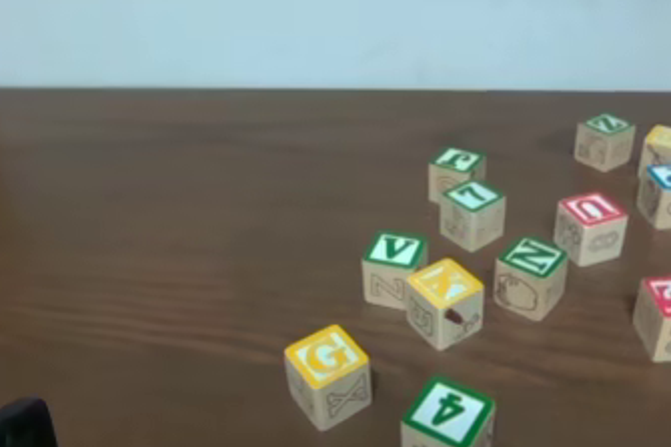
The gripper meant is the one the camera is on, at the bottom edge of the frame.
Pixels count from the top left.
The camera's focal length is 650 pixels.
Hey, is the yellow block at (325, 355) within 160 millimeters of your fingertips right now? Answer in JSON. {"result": false}
